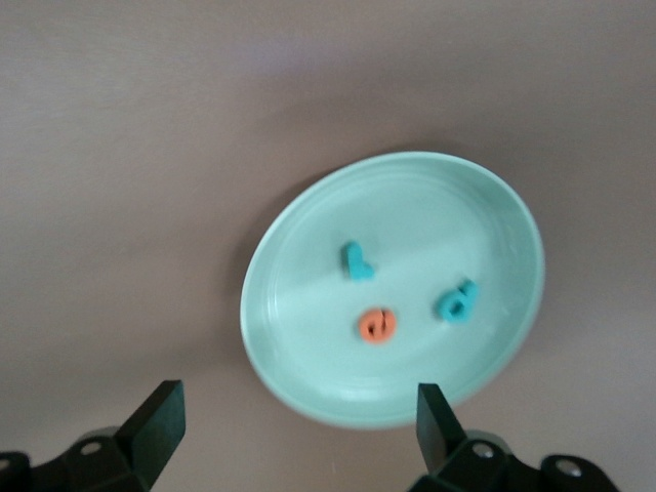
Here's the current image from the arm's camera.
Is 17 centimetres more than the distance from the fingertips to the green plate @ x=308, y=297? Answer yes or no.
yes
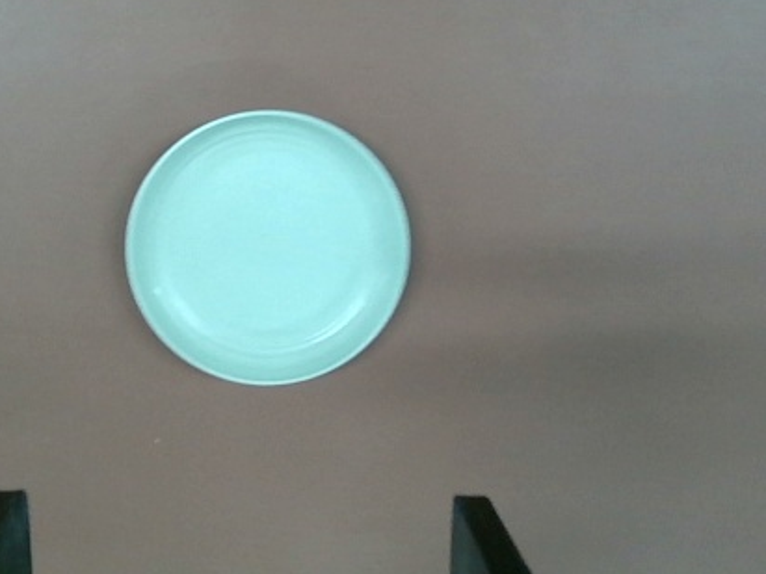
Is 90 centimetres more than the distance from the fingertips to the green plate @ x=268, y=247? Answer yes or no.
yes
